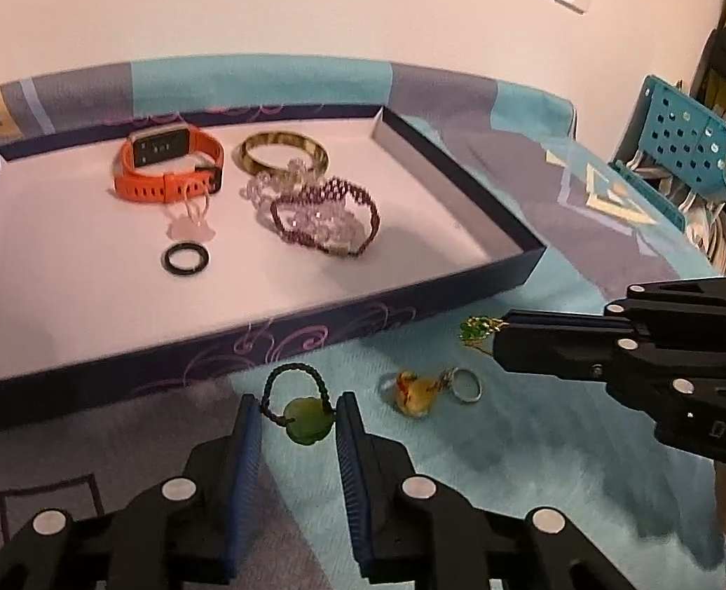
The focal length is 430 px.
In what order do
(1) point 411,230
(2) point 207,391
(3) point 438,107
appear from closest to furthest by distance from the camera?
1. (2) point 207,391
2. (1) point 411,230
3. (3) point 438,107

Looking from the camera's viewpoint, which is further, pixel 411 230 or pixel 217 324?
pixel 411 230

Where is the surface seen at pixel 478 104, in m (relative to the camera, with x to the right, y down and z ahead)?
(0.151, -0.234, 0.486)

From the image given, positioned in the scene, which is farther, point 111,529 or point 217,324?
point 217,324

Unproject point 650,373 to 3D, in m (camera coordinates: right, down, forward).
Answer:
(0.092, 0.024, 0.113)

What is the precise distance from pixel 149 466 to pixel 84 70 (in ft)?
1.004

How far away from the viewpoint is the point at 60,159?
0.710 feet

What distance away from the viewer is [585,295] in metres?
0.274

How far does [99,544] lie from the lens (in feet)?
0.194

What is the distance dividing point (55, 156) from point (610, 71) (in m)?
0.822

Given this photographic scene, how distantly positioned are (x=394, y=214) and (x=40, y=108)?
28.5cm

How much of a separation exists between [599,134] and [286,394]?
0.832 meters

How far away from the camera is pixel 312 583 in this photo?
0.392 ft

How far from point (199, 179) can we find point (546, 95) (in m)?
0.540

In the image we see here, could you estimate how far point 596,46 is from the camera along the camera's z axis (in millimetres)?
545

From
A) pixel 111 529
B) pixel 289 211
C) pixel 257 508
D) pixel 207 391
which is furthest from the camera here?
pixel 289 211

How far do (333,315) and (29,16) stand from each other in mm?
324

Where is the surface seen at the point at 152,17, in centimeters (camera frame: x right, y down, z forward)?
(-16.0, -22.7, 26.4)

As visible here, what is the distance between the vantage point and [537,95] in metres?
0.537

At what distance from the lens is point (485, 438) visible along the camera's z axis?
0.177 meters

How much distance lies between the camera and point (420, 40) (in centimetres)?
40.9

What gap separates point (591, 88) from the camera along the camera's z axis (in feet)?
2.010

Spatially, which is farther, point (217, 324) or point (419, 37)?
point (419, 37)
